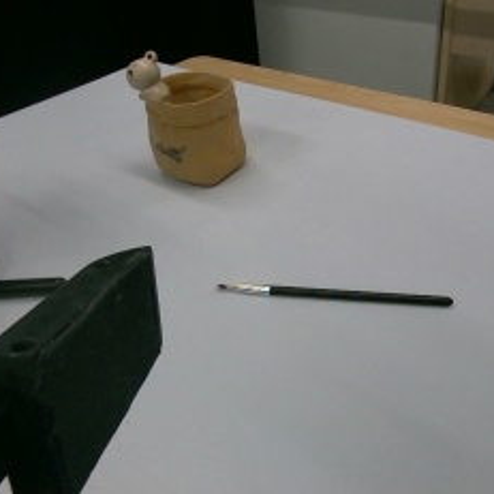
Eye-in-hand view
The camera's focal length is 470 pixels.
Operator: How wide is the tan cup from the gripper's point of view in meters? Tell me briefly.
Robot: Best guess: 0.07 m.
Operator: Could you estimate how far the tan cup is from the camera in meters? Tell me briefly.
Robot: The depth is 0.37 m.
